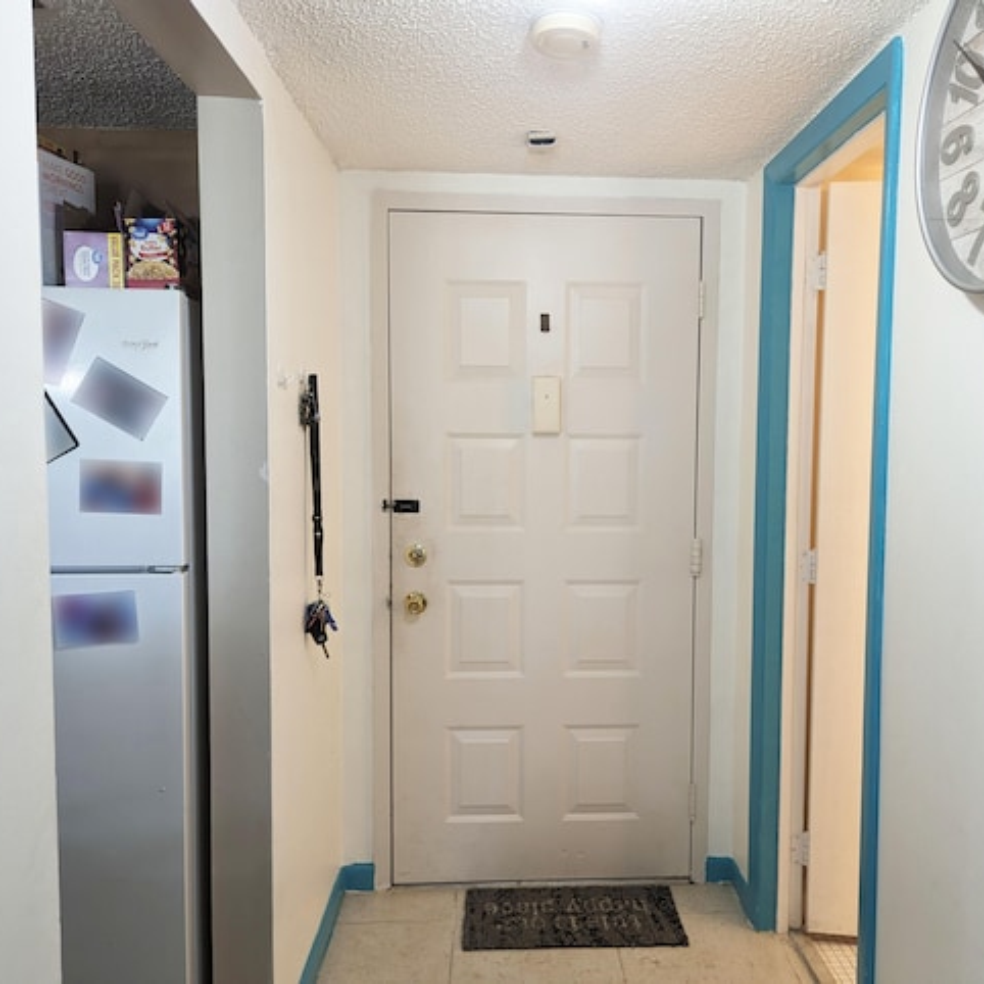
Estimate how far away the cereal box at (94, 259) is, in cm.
169.1
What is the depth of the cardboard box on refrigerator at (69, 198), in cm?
173.8
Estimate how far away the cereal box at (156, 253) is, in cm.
170.0
